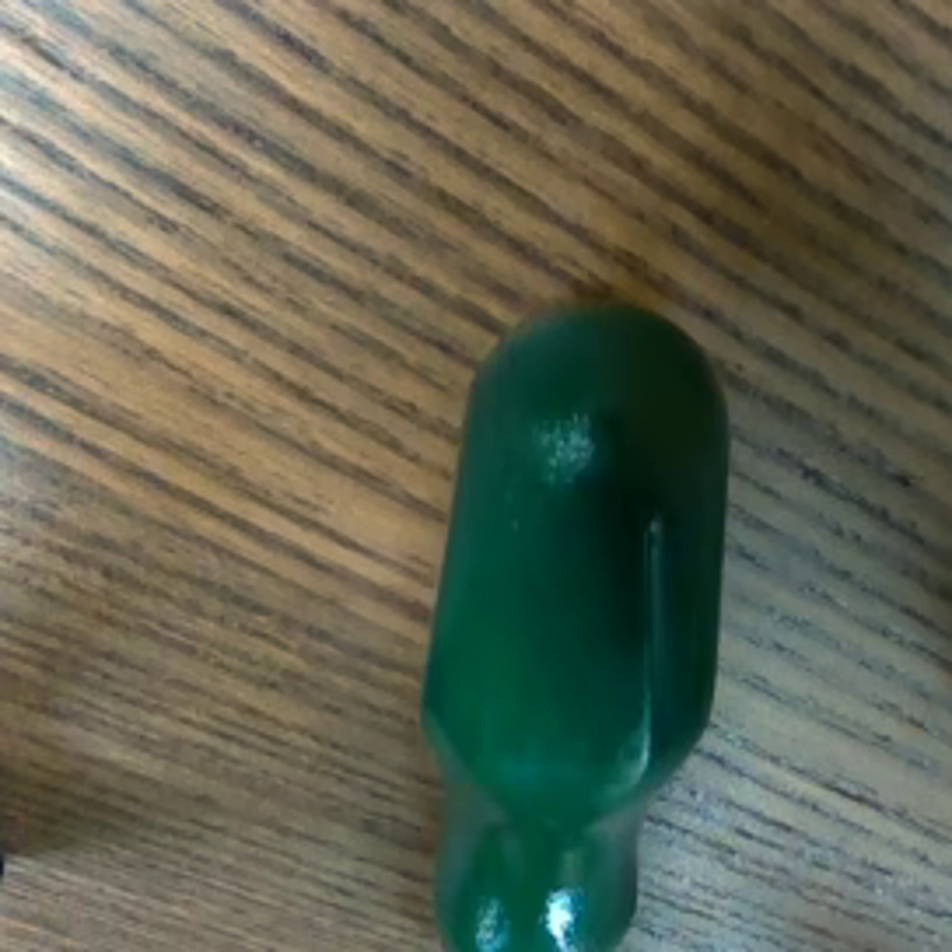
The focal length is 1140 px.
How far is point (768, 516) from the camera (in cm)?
8.7
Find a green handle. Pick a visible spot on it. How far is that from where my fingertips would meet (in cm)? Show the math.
Where the fingertips would meet: pixel (525, 811), depth ≈ 9.5 cm
Green handle: pixel (575, 631), depth ≈ 6.9 cm
Ahead = object depth - fingertip depth = 6.9 - 9.5 = -2.6 cm
Right of the fingertips ≈ 0.3 cm
Down from the fingertips ≈ -2.0 cm
Distance = √(ahead² + right² + down²) = √((-2.6)² + 0.3² + (-2.0)²) = 3.3 cm
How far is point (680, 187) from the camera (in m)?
0.075
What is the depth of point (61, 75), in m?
0.071
